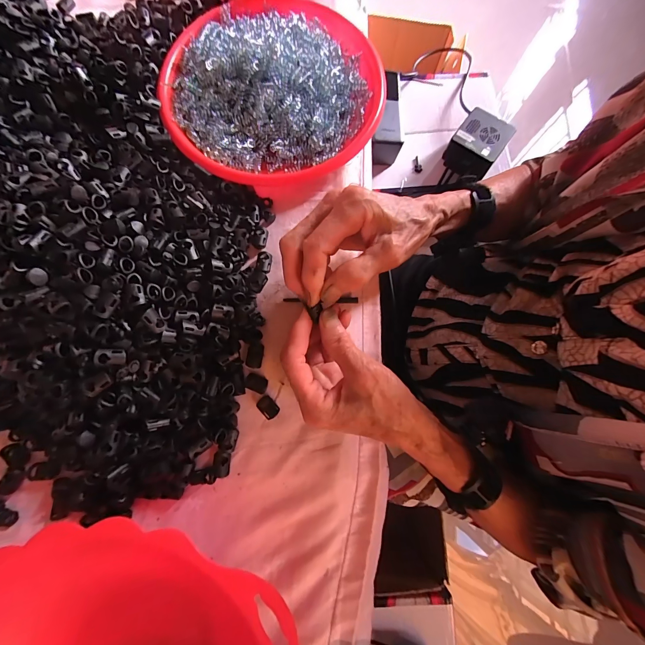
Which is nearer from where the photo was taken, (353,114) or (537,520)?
(537,520)

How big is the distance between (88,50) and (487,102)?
2.614m

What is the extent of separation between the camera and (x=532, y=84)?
79.00 inches

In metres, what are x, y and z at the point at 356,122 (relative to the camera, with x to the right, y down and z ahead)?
(0.036, -0.211, 0.323)

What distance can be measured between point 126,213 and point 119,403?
0.518 ft

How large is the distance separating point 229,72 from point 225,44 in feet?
0.132

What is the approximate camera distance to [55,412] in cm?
24.8

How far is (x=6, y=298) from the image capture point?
9.20 inches

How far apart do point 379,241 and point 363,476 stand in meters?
0.205

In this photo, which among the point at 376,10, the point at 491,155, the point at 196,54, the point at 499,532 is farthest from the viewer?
the point at 376,10

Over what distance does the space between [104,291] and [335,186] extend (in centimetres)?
23.5

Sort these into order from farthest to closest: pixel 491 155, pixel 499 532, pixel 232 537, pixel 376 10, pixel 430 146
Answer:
1. pixel 376 10
2. pixel 430 146
3. pixel 491 155
4. pixel 499 532
5. pixel 232 537

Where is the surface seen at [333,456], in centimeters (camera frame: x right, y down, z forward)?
(1.0, 11.7, 26.8)

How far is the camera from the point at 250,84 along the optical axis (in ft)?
0.999

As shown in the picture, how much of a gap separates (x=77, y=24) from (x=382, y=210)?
42.1 centimetres

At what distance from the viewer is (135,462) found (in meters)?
0.245

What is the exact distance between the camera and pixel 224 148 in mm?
309

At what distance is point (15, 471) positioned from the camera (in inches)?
10.17

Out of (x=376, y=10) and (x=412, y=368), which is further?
(x=376, y=10)

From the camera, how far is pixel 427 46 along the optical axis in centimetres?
82.4

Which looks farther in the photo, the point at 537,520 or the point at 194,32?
the point at 194,32

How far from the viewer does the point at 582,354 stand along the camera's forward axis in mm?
234

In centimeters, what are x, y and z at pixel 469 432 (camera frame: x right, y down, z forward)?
(13.6, 10.2, 28.5)
